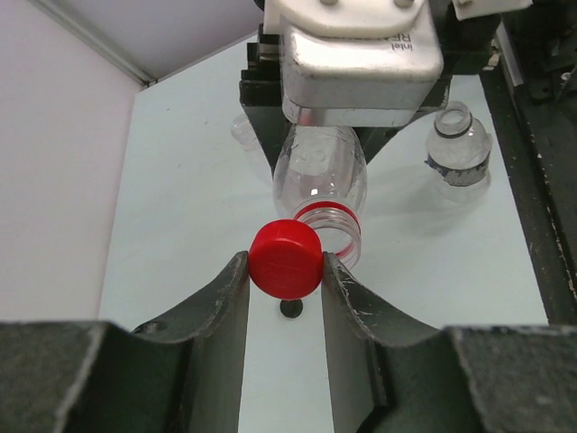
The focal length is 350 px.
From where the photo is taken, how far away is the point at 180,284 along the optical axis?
0.584 meters

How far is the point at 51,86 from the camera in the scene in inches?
26.87

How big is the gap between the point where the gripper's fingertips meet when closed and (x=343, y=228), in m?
0.030

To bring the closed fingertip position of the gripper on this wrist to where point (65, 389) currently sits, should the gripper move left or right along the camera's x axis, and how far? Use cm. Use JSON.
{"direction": "left", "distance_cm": 1.9}

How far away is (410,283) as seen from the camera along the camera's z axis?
41.6cm

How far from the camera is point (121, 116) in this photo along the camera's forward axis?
81.5 centimetres

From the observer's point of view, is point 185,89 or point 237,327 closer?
point 237,327

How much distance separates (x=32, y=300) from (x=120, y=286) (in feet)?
0.440

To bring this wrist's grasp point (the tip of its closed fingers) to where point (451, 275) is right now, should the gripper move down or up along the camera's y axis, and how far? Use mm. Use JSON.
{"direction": "down", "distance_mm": 46}

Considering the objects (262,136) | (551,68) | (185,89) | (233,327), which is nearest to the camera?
(233,327)

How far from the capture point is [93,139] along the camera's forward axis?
0.737m

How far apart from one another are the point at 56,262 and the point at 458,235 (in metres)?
0.648

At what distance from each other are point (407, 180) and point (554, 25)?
0.233 m

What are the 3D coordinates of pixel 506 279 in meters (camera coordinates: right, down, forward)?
(0.228, 0.064, 0.372)

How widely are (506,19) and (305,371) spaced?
1.705ft

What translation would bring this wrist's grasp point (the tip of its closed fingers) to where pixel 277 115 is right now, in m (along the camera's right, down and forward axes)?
(-0.005, -0.068, 0.023)

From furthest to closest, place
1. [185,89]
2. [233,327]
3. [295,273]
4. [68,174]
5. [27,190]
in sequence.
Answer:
[185,89]
[68,174]
[27,190]
[295,273]
[233,327]

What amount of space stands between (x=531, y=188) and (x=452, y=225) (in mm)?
92

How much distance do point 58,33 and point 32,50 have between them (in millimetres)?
81

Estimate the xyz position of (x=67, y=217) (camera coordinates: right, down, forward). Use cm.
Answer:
(-42.0, -0.2, 65.3)

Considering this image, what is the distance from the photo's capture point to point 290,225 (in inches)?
5.60

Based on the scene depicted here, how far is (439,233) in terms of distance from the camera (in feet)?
1.372

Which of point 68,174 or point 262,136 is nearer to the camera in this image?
point 262,136

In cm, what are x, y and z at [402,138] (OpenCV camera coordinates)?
(15.1, -11.0, 48.0)

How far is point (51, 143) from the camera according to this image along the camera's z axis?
2.158ft

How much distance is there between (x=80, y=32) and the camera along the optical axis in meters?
0.753

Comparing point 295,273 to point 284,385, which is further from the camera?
point 284,385
